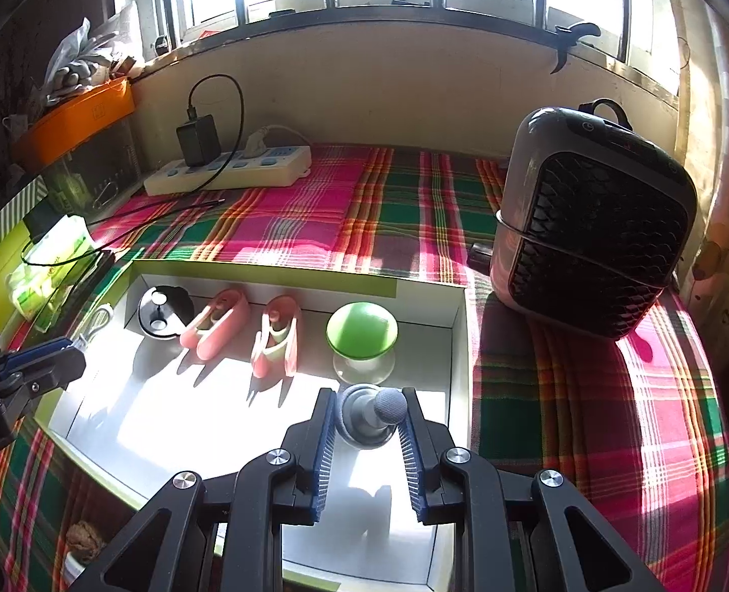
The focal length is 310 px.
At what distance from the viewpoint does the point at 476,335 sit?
0.181 meters

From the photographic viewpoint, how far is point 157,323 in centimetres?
17.0

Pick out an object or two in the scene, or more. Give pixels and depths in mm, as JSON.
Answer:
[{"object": "grey winder", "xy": [374, 414], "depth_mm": 100}, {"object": "green winder", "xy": [361, 328], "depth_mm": 146}, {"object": "black winder", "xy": [163, 309], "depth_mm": 178}]

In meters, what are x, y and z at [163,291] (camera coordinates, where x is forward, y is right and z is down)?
(0.187, -0.142, -0.006)

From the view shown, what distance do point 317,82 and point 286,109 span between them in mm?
63

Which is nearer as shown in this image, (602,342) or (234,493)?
(234,493)

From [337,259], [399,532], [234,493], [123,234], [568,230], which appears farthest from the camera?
[123,234]

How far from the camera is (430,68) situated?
32.6cm

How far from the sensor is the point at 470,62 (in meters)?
0.306

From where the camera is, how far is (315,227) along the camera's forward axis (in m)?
0.266

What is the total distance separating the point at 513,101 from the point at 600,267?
32.6 cm

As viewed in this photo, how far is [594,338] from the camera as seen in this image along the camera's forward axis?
16.5 centimetres

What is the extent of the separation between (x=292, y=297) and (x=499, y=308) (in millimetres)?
135

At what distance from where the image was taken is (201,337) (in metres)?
0.168

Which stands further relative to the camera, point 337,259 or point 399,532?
point 337,259

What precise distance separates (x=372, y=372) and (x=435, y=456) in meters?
0.080

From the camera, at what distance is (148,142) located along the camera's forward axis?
0.438m

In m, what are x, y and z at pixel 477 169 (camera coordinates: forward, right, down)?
(0.367, 0.147, -0.168)
